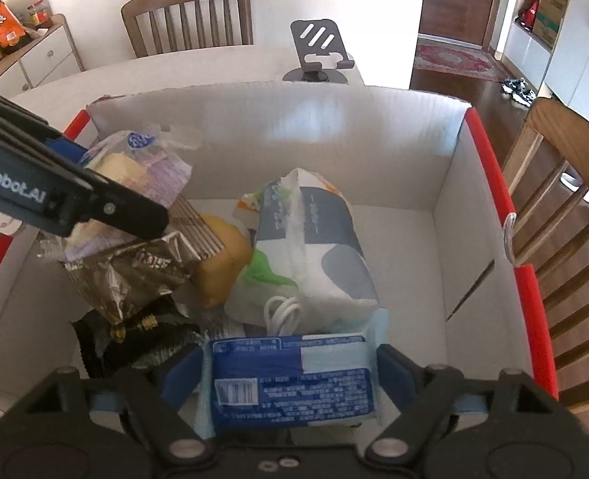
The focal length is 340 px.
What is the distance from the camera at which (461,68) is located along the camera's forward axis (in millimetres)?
2017

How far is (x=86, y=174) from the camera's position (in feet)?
0.36

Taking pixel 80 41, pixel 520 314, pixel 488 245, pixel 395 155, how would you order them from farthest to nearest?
pixel 80 41 > pixel 395 155 > pixel 488 245 > pixel 520 314

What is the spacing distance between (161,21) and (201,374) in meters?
1.27

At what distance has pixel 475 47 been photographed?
229.2 cm

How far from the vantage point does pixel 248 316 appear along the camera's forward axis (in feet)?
0.62

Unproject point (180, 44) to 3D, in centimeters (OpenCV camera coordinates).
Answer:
(-40.8, -71.9, 105.6)

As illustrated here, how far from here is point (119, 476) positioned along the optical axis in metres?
0.04

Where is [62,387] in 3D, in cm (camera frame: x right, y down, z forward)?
(-5.9, 3.6, 6.7)

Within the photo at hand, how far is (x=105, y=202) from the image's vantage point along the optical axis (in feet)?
0.40

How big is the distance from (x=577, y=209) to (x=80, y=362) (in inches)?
74.33

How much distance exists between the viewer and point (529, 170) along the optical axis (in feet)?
4.66

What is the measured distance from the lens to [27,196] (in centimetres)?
8.1

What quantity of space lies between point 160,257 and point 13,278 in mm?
100

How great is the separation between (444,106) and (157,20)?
3.874ft

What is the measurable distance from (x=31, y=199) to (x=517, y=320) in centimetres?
18.8

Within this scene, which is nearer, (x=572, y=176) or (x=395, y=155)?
(x=395, y=155)

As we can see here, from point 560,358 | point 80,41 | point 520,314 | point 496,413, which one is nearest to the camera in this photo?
point 496,413

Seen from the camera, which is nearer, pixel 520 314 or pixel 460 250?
pixel 520 314

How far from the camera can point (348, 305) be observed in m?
0.17

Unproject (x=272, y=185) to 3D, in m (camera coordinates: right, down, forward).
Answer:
(-0.013, -0.033, 0.206)

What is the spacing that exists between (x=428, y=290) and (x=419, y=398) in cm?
17.7

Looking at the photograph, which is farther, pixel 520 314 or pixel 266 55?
pixel 266 55
